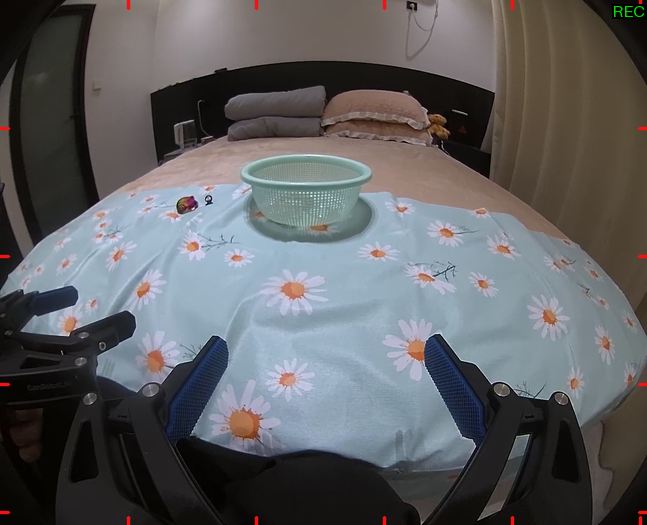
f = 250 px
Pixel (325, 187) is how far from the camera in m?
0.299
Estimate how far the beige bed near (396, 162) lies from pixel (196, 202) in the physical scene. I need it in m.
0.643
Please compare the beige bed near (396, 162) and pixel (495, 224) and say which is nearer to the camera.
pixel (495, 224)
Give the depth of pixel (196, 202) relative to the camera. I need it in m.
0.448
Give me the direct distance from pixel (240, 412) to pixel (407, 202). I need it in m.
0.426
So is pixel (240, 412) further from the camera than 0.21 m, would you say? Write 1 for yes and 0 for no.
0
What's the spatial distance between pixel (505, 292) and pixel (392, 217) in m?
0.214
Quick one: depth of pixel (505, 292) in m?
0.240
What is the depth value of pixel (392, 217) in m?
0.388
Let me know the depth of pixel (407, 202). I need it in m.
0.437
